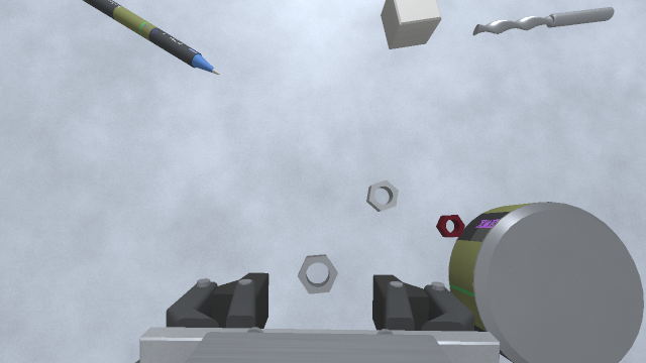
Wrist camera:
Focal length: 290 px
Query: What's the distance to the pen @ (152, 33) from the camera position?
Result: 0.178 meters.
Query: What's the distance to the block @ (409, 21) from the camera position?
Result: 0.169 meters.
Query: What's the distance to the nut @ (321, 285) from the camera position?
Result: 0.161 meters.
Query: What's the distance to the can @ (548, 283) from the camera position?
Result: 0.140 meters.
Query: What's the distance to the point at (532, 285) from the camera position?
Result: 0.139 meters.
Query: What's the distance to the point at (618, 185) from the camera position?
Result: 0.186 meters.
